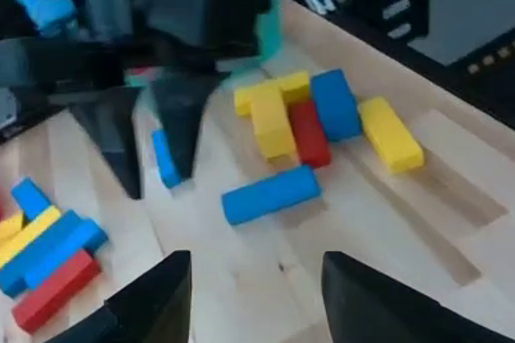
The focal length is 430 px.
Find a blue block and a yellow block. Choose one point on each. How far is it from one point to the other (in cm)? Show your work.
Blue block: at (284, 190), depth ≈ 33.1 cm
Yellow block: at (395, 145), depth ≈ 32.0 cm
Offset across the image ≈ 8.9 cm
Depth offset = 33.1 - 32.0 = 1.1 cm
Total distance = √(offset across the image² + depth offset²) = √(8.9² + 1.1²) = 9.0 cm
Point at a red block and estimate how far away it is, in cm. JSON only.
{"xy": [44, 301], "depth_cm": 34.3}
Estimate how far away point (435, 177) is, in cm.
30.7
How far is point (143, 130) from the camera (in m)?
0.481
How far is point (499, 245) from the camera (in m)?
0.260
